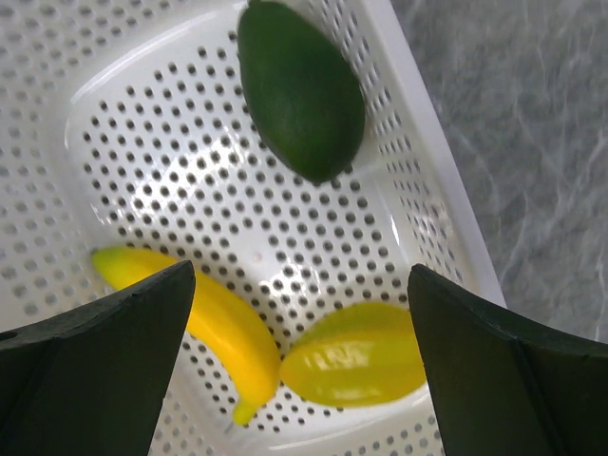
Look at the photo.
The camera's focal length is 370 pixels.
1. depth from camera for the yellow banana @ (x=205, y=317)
Roughly 23 cm from the viewpoint.
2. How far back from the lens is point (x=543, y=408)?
About 6 cm from the camera.
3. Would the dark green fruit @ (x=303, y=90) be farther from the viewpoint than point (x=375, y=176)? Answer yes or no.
No.
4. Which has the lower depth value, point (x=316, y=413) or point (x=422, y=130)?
point (x=422, y=130)
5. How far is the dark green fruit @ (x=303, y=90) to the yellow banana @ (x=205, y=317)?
Straight line: 14 cm.
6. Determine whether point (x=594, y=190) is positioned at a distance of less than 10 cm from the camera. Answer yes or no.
No.
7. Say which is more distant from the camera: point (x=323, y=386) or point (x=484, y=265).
Farther: point (x=323, y=386)
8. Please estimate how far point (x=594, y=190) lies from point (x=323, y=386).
Around 21 cm, point to point.
